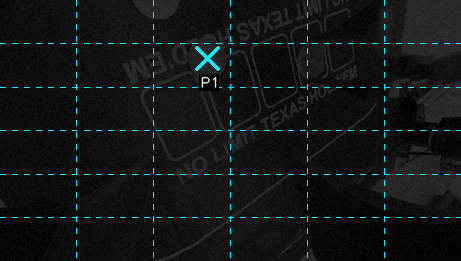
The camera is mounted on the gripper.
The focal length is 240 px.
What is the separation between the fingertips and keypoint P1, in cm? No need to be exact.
Around 17 centimeters to keypoint P1.
